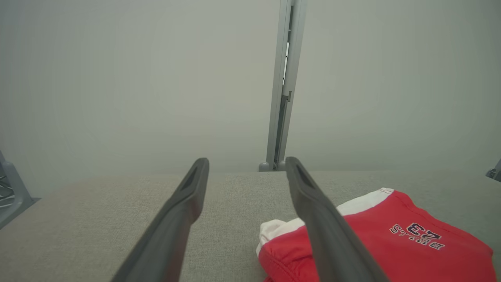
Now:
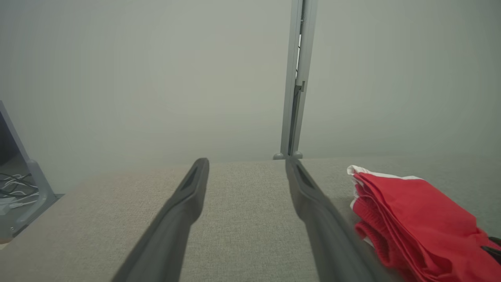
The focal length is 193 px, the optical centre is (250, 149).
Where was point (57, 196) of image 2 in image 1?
[34, 200]
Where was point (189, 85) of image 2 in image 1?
[173, 91]
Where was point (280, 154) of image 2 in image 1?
[266, 163]
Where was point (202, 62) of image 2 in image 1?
[187, 68]
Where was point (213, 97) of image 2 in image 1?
[197, 103]
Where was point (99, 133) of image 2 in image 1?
[78, 137]
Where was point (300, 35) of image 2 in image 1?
[288, 44]
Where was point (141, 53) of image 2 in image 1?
[123, 56]
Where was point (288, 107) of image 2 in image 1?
[274, 116]
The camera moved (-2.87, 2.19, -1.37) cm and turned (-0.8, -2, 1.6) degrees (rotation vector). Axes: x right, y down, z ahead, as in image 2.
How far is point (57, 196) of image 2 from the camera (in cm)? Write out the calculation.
In image 1: (34, 200)
Lens distortion: too large to triangulate
Estimated depth: about 79.8 cm
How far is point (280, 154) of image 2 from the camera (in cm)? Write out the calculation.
In image 1: (266, 163)
Lens distortion: small
With the camera's turn undone = (266, 163) rotated by (0.8, 2, -1.6) degrees = (273, 160)
Parallax in x = 273 - 280 = -7 px, too small to triangulate
Estimated depth: about 74.9 cm
